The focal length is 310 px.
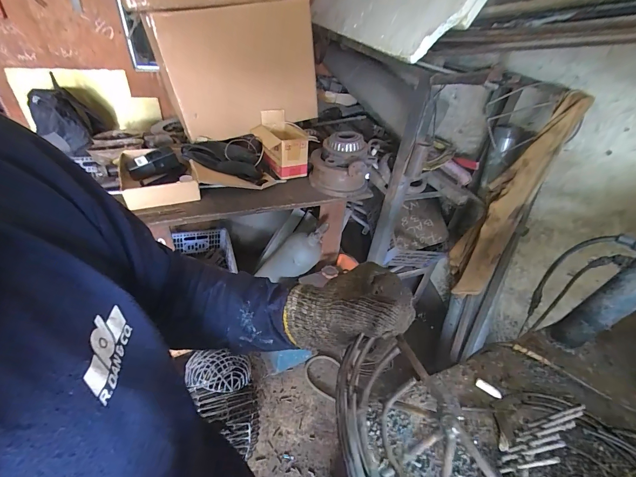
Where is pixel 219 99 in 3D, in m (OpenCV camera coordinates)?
(-0.440, -0.623, 1.369)

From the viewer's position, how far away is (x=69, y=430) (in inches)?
6.13

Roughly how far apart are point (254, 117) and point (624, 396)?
4.998 feet

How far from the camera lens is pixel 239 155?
3.854 ft

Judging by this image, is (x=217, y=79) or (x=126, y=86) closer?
(x=217, y=79)

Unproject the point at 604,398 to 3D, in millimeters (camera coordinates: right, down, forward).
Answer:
(460, 257, 492)

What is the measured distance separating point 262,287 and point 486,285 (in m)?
1.049

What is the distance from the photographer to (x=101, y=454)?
0.173m

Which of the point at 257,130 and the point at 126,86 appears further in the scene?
the point at 126,86

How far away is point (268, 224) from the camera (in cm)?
184.3

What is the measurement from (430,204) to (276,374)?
1.034m

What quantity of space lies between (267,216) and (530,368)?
1497 mm

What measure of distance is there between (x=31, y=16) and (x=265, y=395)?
1812 millimetres

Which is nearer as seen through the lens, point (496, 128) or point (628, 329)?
point (628, 329)

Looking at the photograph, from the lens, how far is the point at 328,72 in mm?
1736

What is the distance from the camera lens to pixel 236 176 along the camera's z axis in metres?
1.090

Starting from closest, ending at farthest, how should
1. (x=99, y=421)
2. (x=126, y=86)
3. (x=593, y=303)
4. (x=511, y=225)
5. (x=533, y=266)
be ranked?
(x=99, y=421)
(x=593, y=303)
(x=511, y=225)
(x=533, y=266)
(x=126, y=86)

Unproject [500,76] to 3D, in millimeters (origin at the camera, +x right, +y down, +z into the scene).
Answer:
(436, -387, 731)

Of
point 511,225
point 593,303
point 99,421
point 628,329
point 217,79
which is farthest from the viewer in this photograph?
point 217,79

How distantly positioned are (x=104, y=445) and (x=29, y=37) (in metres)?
1.796

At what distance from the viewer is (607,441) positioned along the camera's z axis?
43.9cm

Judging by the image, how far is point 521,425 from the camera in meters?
0.447

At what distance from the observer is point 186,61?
1.190m
